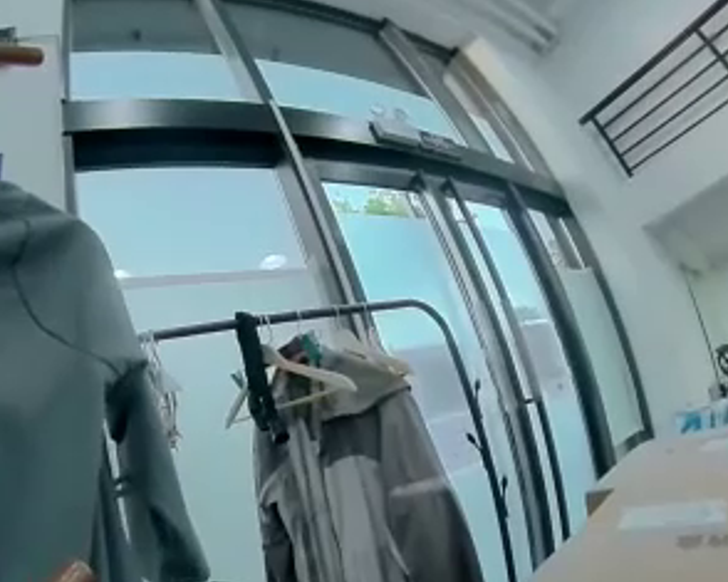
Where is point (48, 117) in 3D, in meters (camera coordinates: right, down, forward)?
(-0.850, -0.590, 0.844)

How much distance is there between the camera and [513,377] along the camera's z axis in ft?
6.218

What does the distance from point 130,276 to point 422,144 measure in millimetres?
1761

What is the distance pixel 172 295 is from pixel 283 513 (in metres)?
0.798

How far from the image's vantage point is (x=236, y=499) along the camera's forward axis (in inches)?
34.44

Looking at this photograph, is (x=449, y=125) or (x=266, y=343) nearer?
(x=266, y=343)

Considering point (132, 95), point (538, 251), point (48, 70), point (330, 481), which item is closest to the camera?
point (330, 481)

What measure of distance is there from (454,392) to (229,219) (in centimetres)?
117.9

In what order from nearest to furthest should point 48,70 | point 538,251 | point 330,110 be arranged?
1. point 48,70
2. point 330,110
3. point 538,251

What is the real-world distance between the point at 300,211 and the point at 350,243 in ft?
0.846

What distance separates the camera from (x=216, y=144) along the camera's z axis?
5.110ft

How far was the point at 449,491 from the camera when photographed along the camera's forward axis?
0.637 metres

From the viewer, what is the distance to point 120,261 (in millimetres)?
1106

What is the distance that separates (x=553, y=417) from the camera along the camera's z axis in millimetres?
2046

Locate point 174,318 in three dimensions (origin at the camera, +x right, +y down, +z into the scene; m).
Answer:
(-0.603, 0.068, 1.113)

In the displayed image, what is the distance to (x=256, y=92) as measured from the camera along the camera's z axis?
1.799 m

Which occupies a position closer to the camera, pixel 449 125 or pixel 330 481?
pixel 330 481

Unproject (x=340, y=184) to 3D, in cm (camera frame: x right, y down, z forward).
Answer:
(-9.6, -50.9, 187.4)

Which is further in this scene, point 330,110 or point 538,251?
point 538,251

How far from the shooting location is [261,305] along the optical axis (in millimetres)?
1324

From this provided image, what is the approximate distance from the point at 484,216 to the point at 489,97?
2101 mm

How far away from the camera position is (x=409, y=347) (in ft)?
5.296

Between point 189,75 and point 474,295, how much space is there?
1776mm
